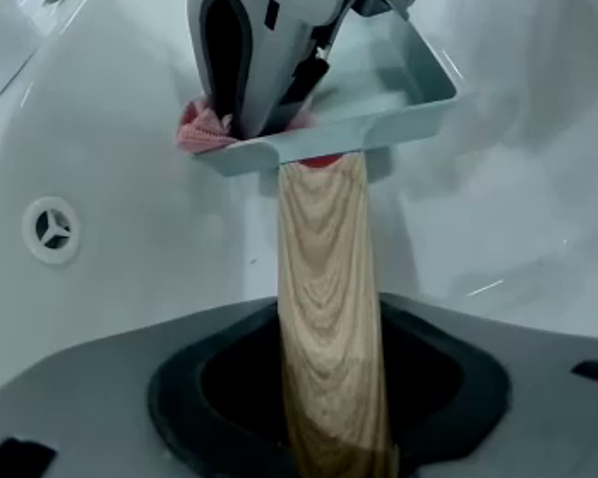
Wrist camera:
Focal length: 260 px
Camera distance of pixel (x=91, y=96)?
Depth: 11.0cm.
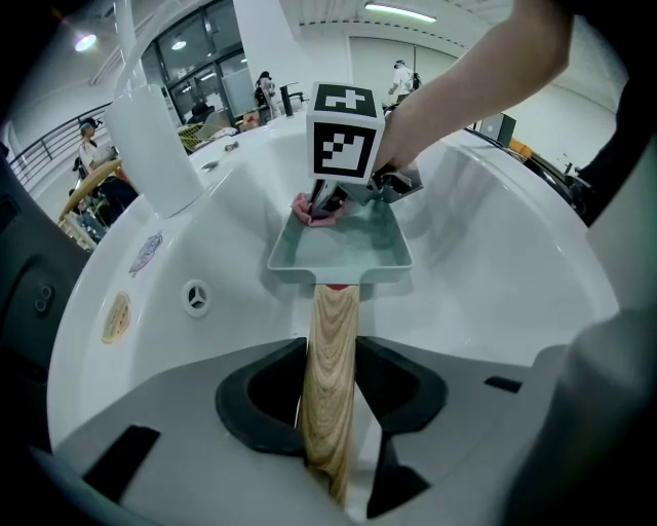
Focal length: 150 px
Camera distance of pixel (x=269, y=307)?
Depth: 18.5cm.
